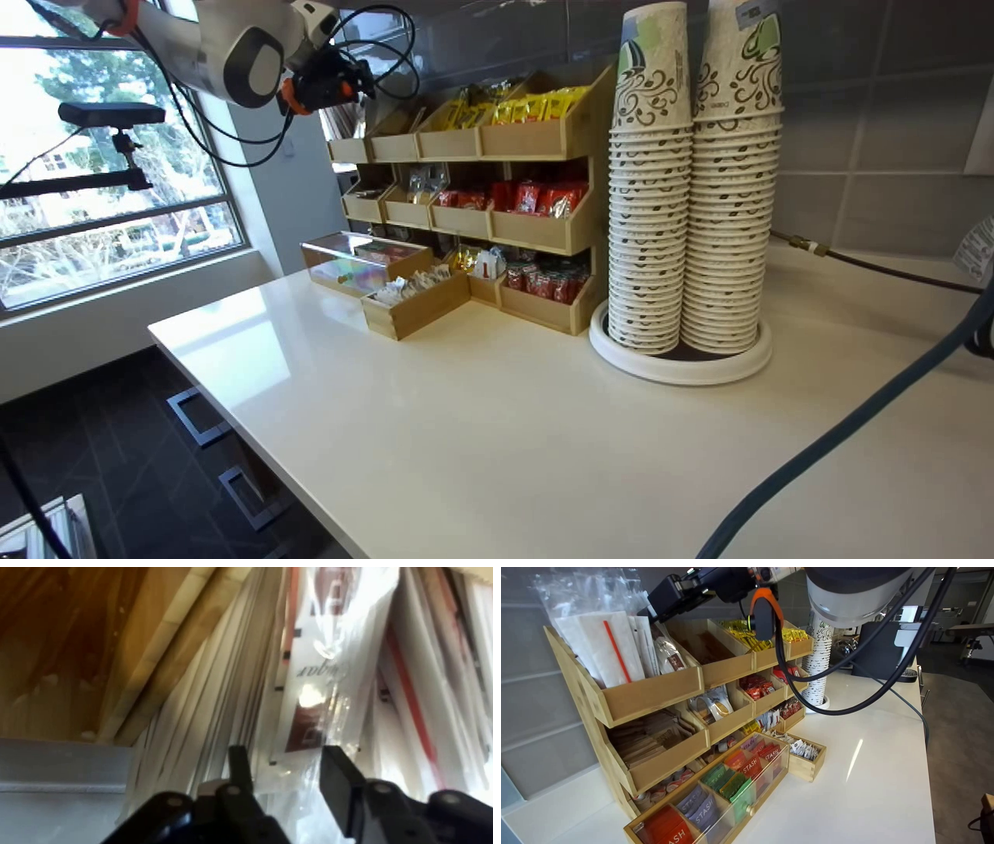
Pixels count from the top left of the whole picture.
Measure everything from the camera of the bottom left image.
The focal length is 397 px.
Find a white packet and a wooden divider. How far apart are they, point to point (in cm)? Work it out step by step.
White packet: at (326, 652), depth ≈ 15.0 cm
Wooden divider: at (186, 630), depth ≈ 16.0 cm
Gap in the image plane ≈ 5.5 cm
Depth gap = 16.0 - 15.0 = 1.0 cm
Distance = sqrt(gap in the image plane^2 + depth gap^2) = sqrt(5.5^2 + 1.0^2) = 5.6 cm
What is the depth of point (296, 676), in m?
0.150
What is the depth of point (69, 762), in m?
0.251
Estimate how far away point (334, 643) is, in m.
0.150
